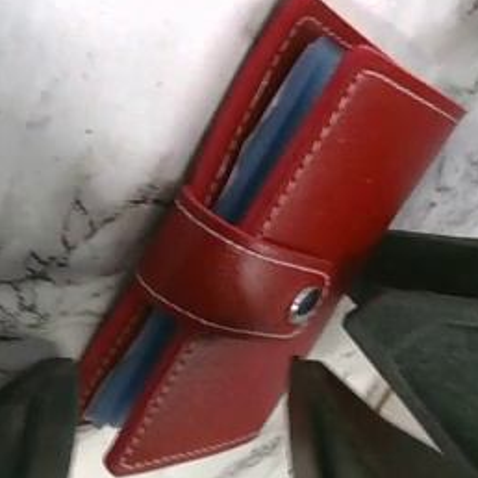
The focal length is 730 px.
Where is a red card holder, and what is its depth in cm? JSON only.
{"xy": [251, 291], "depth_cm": 14.5}
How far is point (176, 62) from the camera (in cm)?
12.2
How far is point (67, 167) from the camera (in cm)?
11.8
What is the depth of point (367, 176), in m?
0.15
